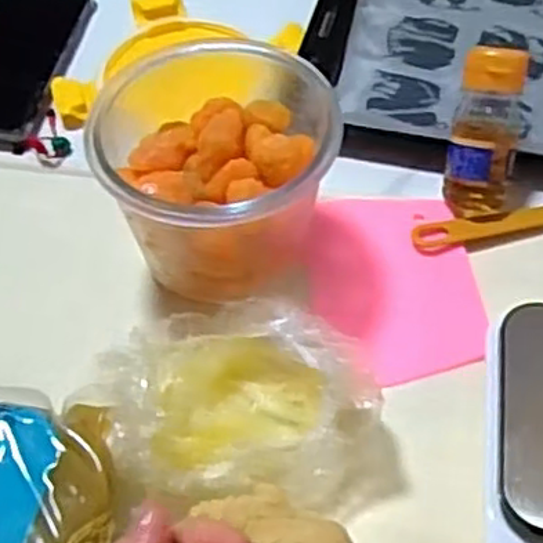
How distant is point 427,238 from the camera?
495 mm

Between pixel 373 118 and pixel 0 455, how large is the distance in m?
0.321

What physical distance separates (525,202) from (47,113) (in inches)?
12.47

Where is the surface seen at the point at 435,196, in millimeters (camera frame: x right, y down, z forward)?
(100, -45, 524)

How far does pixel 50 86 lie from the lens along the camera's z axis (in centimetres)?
57.8

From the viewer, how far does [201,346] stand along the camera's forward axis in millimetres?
428

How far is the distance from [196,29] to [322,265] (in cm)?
23.7

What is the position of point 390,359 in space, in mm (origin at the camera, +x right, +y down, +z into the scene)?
(65, 49, 462)

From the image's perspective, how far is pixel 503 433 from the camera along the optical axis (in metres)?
0.394

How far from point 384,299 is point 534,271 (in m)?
0.088

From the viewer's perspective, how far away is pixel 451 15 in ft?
2.062

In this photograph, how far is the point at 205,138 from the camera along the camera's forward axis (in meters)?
0.430

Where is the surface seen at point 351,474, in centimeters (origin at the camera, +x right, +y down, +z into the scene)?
(4.0, 10.2, 41.8)

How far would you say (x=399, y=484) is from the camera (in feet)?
1.367

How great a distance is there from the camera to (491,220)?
1.665 feet

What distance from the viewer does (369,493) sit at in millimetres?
413
